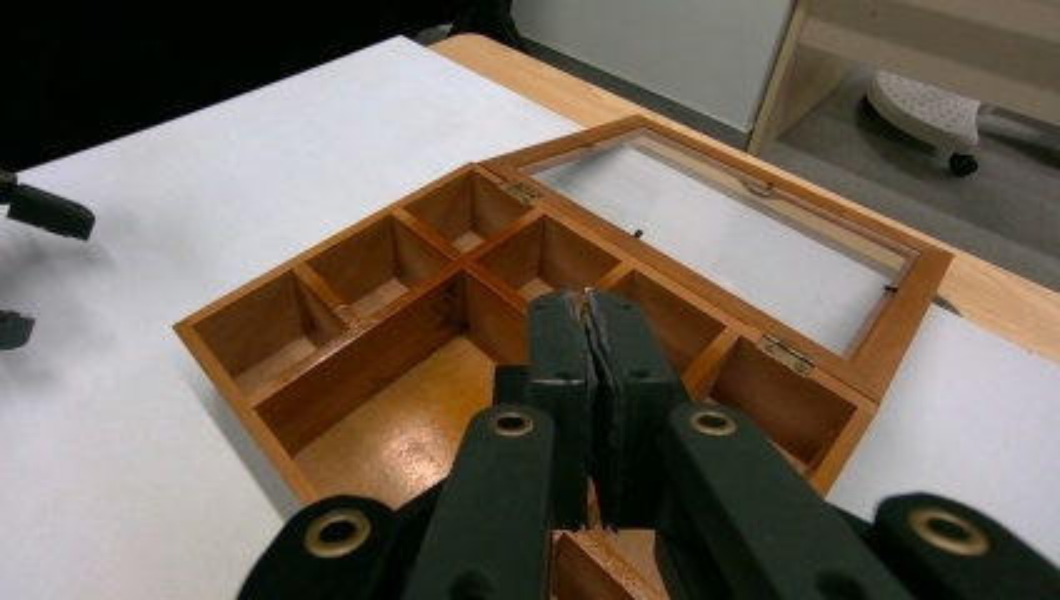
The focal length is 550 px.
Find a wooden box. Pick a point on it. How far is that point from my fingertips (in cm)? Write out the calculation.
Where the fingertips would meet: pixel (572, 331), depth ≈ 11.2 cm
Wooden box: pixel (351, 348), depth ≈ 25.5 cm
Ahead = object depth - fingertip depth = 25.5 - 11.2 = 14.3 cm
Right of the fingertips ≈ -9.2 cm
Down from the fingertips ≈ 1.7 cm
Total distance = √(ahead² + right² + down²) = √(14.3² + (-9.2)² + 1.7²) = 17.1 cm
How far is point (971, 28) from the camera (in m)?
1.08
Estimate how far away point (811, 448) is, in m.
0.26
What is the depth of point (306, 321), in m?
0.31
